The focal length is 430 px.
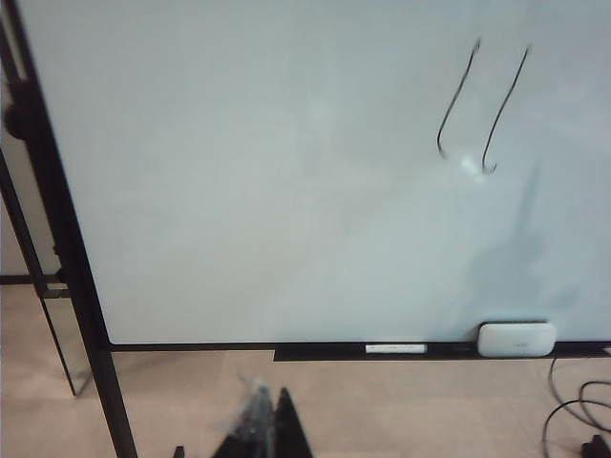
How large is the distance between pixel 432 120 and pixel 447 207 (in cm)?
13.8

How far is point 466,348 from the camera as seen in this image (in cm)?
77.3

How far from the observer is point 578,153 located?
63.2 cm

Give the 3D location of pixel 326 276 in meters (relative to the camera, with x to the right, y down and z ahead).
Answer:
(0.020, 0.077, 0.723)

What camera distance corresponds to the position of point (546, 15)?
1.810 ft

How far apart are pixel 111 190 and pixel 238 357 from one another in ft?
4.07

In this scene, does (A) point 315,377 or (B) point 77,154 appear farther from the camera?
(A) point 315,377

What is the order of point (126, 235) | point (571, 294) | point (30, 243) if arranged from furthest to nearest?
point (30, 243)
point (571, 294)
point (126, 235)

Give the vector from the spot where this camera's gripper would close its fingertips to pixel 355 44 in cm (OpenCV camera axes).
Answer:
(6.4, -28.0, 47.1)

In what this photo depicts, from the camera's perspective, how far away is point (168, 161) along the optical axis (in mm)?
636

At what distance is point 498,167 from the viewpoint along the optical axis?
2.105 feet

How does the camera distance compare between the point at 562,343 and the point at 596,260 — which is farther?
the point at 562,343

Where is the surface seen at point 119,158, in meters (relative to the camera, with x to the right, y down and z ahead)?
(-0.283, -0.104, 0.635)

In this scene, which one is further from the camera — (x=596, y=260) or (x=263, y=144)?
(x=596, y=260)

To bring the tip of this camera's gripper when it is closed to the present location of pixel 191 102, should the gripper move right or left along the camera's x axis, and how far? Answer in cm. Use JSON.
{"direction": "left", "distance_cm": 15.9}

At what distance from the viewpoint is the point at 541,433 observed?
1403mm

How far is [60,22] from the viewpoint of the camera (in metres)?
0.56

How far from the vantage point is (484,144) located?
626 millimetres

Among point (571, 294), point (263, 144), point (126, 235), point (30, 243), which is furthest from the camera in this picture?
point (30, 243)

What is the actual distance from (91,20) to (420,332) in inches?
27.15

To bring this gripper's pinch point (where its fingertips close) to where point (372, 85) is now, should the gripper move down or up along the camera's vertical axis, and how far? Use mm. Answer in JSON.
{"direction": "up", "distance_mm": 235}

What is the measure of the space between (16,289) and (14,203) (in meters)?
1.14

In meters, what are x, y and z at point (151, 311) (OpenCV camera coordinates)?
(-0.281, 0.141, 0.752)

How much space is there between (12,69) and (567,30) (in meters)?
0.73

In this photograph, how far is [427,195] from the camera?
0.66 metres

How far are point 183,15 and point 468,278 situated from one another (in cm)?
57.7

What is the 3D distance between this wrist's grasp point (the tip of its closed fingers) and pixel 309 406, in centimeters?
154.2
